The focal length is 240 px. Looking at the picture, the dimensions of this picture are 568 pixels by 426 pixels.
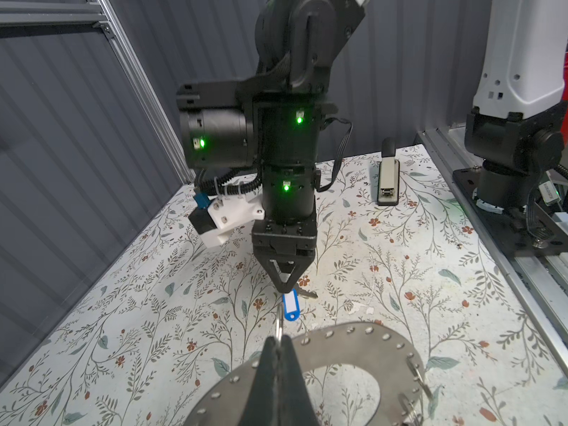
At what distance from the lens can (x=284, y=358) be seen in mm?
79

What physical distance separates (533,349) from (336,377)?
19.1cm

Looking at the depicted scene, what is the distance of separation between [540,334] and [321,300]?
225 millimetres

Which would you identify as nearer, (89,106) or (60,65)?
(60,65)

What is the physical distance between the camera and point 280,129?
0.20 metres

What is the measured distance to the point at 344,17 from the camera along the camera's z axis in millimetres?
174

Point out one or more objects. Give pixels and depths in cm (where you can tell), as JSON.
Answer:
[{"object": "floral mat", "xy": [142, 313], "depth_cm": 40.1}, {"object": "keyring", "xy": [291, 306]}]

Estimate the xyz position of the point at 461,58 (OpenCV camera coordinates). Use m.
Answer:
(0.388, -0.317, 0.535)

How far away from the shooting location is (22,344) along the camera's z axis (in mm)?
411

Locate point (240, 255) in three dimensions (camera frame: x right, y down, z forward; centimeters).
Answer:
(-8.4, 7.4, 45.1)

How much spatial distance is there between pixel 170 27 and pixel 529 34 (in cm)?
69.0

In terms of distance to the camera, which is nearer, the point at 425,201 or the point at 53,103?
the point at 425,201

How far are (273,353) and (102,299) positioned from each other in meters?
0.52

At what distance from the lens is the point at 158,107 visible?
0.71 meters

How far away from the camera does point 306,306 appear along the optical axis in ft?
1.10

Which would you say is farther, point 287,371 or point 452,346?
point 452,346

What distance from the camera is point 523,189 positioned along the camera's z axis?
13.15 inches

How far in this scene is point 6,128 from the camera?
410 mm
